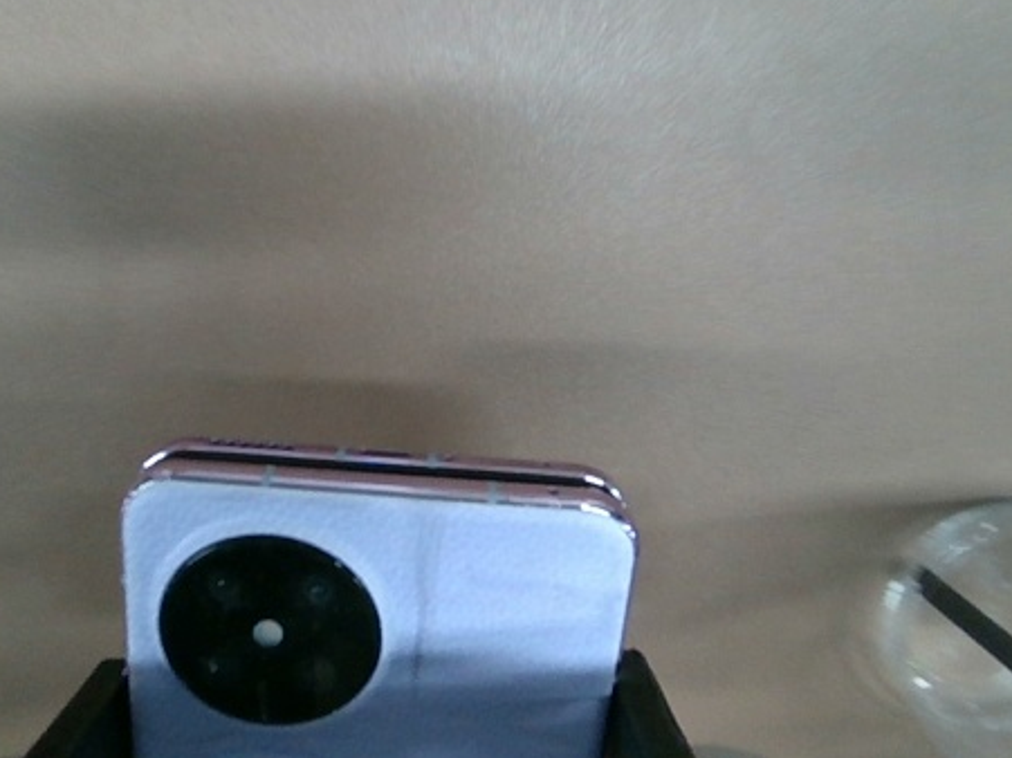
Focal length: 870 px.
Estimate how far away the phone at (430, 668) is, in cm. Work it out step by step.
Physical span ≈ 7.4 cm
Edge pixels: (129, 668), (613, 668)
Span in the image = 613 − 129 = 484 px
Distance from the camera = focal length × physical span / span in the image = 870 × 7.4 / 484 = 13.3 cm
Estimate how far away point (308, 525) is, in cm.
12.6
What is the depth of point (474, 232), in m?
0.19
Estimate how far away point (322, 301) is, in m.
0.20
